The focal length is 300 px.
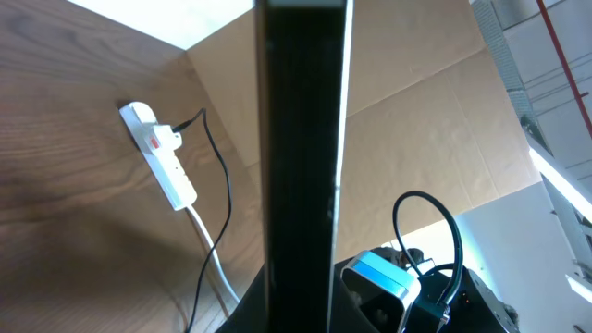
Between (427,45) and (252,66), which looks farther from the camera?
(252,66)

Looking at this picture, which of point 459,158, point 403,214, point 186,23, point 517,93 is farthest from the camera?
point 517,93

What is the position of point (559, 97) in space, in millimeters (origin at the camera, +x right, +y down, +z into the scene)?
(2299, -614, 2625)

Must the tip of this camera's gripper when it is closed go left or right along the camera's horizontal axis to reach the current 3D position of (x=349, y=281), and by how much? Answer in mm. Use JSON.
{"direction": "right", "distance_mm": 32}

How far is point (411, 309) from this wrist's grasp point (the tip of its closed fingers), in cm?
11.3

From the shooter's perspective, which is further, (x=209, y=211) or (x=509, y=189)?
(x=509, y=189)

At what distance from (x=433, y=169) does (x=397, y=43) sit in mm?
373

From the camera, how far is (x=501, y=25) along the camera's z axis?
264.0 cm

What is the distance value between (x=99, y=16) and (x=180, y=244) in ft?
1.564

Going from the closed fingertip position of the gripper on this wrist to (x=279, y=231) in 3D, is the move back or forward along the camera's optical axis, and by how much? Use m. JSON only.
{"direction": "back", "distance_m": 0.043}

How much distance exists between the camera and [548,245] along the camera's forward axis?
3.263 m

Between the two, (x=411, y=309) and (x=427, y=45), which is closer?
(x=411, y=309)

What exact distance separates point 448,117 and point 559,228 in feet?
11.366

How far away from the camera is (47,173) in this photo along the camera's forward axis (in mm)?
351

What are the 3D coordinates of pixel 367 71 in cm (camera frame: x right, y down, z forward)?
(19.7, -27.2, 85.7)

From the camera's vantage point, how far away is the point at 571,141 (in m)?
2.675

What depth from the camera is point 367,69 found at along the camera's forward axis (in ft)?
2.809

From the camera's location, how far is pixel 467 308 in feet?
0.738

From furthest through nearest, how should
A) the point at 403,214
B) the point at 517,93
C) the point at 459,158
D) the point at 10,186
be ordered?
the point at 517,93 > the point at 403,214 > the point at 459,158 > the point at 10,186

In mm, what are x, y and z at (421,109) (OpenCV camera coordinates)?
(348, -163, 852)

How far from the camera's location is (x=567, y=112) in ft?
8.643

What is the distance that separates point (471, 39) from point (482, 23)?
2502 mm

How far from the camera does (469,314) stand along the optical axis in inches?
8.77

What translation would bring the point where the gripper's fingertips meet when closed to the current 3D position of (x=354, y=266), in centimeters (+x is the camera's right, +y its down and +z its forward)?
(3.5, 2.8, 8.9)

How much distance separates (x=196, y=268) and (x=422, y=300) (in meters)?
0.442

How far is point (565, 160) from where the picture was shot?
106.88 inches

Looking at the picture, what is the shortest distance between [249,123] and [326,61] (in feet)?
3.024
